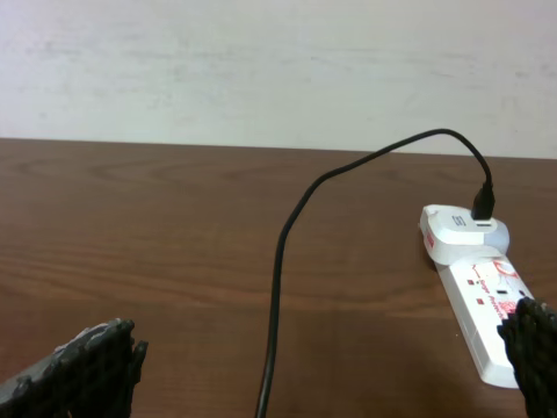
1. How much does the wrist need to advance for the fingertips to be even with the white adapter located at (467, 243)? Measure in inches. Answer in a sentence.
Depth-wise, along the approach, the white adapter lies in front of the fingers by 8.4 inches.
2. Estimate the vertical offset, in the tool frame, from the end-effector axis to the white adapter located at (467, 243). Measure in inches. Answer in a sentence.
The up/down offset of the white adapter located at (467, 243) from the tool axis, in the gripper frame, is 3.6 inches down.
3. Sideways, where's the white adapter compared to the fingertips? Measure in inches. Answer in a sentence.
In the left-right direction, the white adapter is displaced from the claw by 5.4 inches to the right.
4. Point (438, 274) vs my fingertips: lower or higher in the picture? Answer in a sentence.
Point (438, 274) is higher in the picture.
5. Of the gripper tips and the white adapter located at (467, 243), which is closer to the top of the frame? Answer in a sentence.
The white adapter located at (467, 243) is closer to the top edge than the gripper tips.
